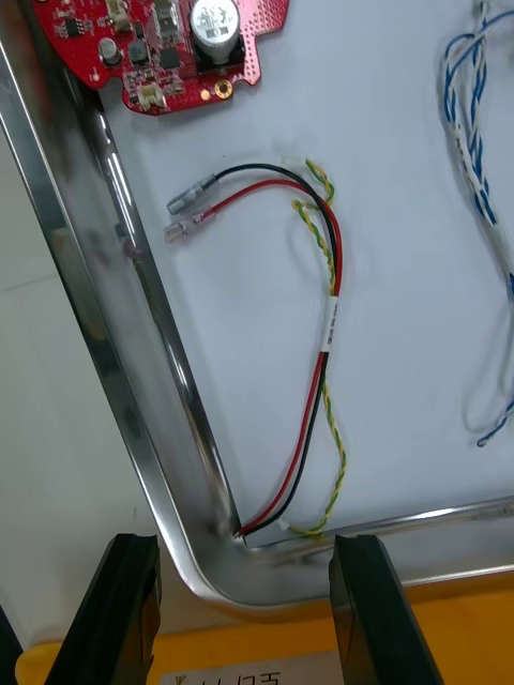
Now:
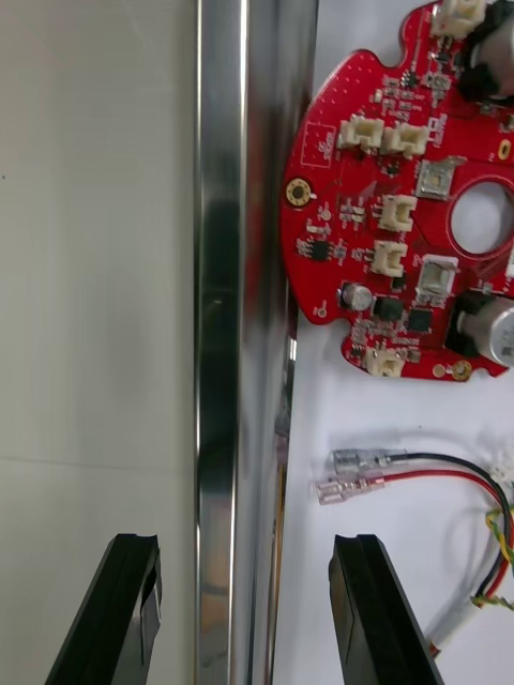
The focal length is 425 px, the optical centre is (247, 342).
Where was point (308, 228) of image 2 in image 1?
[59, 14]
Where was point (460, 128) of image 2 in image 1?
out of view
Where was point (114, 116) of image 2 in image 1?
out of view
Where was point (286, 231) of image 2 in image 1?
[46, 24]
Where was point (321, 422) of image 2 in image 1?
[152, 182]
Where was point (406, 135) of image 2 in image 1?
out of view
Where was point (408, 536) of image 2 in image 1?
[260, 258]
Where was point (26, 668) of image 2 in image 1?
[34, 486]
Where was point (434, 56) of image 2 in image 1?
out of view
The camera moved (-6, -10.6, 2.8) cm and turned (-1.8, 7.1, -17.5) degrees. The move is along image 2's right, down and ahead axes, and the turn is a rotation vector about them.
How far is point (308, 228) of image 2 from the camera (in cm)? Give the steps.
In image 1: (59, 14)
Lens distortion: small
With the camera's turn undone = (59, 14) rotated by (1.8, -7.1, 17.5) degrees = (108, -79)
Parallax in y = -79 - 228 = -307 px
Pixels from centre = -79 - 342 = -421 px
Depth = (focal length * move down - pixels from centre * move ahead) / parallax = (425 * (-10.6) - (-421) * 2.8) / (-307) = (-4505 - (-1178.8)) / (-307) = -3326.2 / (-307) = 10.8 cm
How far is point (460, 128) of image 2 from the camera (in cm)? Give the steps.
In image 1: out of view, so can't triangulate
Depth by eye: about 10.2 cm
